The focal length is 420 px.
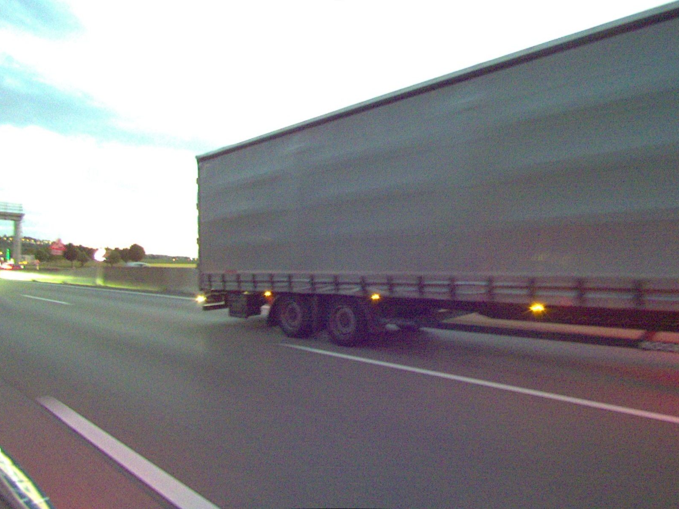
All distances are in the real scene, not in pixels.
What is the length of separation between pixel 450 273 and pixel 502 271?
2.30 feet

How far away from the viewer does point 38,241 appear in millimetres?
35891

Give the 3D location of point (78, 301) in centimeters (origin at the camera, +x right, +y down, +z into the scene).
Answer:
(-1028, 179, 1675)

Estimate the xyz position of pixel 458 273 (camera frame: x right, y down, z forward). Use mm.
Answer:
(1606, 256, 5730)

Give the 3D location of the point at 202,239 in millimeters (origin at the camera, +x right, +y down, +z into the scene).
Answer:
(-3202, -340, 9918)

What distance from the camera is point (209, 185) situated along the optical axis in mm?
9718

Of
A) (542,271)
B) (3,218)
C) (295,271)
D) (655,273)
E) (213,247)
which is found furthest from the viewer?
(3,218)

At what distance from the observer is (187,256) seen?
34.1ft

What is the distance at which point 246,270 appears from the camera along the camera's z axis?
28.9 ft

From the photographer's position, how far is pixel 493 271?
5.43 m

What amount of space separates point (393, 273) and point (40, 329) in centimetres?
820

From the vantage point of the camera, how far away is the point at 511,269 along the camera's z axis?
17.4 ft

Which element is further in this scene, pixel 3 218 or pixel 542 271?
pixel 3 218

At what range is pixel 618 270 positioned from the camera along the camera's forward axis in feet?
14.9

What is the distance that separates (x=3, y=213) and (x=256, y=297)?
4705cm

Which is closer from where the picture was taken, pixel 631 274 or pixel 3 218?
pixel 631 274

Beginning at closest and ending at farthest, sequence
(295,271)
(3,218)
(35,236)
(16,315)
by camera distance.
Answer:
(295,271), (16,315), (35,236), (3,218)

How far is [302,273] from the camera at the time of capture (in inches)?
304

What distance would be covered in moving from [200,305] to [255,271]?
269cm

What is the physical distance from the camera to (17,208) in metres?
43.9

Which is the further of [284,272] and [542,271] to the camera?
[284,272]

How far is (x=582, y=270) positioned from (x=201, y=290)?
29.1ft

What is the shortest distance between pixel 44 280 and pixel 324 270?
3294 cm
